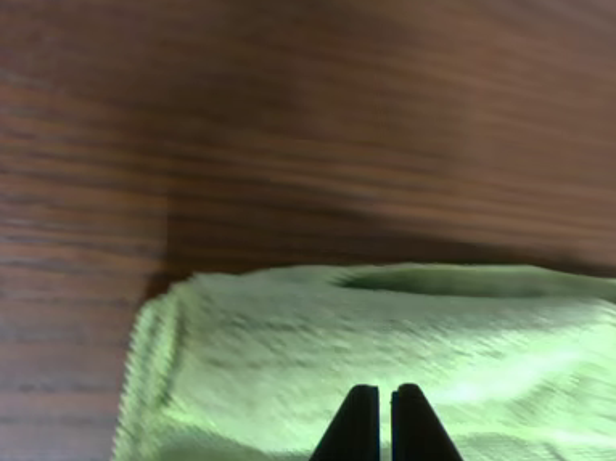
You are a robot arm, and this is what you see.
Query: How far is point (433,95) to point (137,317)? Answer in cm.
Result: 12.6
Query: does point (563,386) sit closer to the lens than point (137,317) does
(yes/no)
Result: no
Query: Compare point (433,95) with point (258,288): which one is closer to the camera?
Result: point (258,288)
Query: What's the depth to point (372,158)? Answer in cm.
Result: 18.4
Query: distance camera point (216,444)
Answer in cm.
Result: 16.2
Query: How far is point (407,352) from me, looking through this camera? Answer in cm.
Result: 16.6
